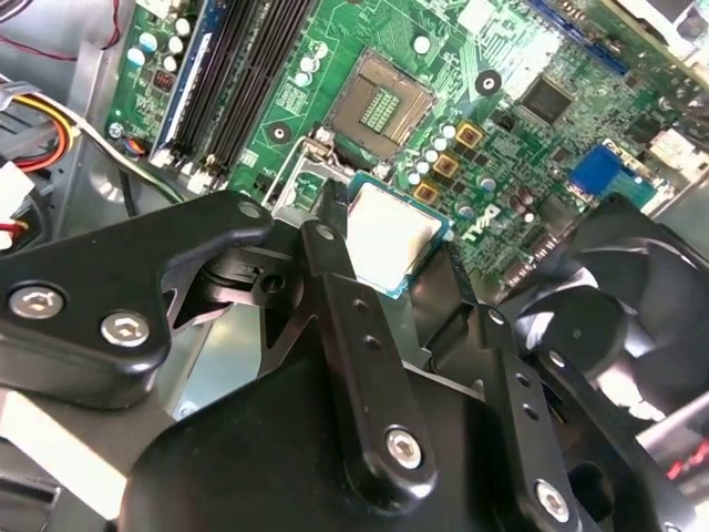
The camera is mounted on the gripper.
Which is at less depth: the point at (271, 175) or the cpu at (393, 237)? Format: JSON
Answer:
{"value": "cpu at (393, 237)"}
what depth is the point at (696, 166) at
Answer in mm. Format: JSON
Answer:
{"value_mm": 196}
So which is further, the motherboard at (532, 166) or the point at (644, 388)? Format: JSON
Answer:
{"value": "motherboard at (532, 166)"}
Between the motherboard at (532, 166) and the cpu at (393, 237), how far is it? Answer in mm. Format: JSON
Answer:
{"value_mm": 122}
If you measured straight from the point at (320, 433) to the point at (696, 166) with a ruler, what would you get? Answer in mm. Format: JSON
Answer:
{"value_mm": 216}
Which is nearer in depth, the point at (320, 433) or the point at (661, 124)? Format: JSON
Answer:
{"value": "point at (320, 433)"}
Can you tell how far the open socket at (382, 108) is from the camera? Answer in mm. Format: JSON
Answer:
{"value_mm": 217}
